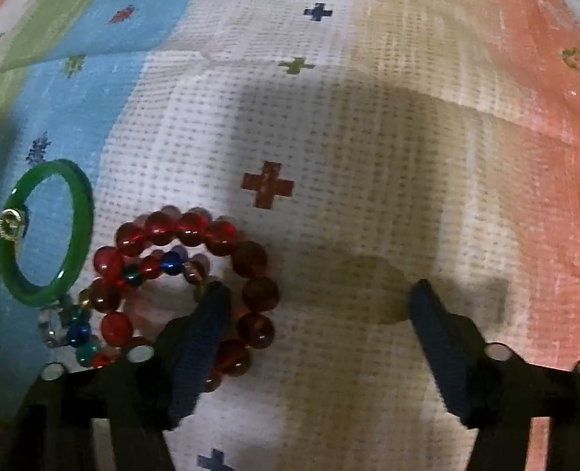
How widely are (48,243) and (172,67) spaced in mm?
109

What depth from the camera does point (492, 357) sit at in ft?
0.223

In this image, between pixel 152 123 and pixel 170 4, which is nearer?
pixel 152 123

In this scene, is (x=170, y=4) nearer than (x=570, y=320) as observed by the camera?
No

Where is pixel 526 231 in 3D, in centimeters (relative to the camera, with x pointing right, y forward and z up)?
(10.2, 11.8, 0.0)

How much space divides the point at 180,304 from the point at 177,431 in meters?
0.052

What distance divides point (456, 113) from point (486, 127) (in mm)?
17

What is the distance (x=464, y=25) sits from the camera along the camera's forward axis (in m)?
0.151

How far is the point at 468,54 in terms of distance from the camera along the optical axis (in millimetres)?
143

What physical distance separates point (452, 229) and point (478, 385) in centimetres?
7.0

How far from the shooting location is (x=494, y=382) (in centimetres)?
6.3

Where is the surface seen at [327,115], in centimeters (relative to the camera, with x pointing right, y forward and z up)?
(1.6, 13.4, 5.1)

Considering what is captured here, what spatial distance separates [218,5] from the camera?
16.5 centimetres

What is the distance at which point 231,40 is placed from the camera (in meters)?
0.153

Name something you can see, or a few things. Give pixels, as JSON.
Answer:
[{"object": "red bead bracelet", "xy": [185, 280]}, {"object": "green bangle", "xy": [48, 233]}]

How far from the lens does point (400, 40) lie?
147 millimetres

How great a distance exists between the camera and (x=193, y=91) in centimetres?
14.3
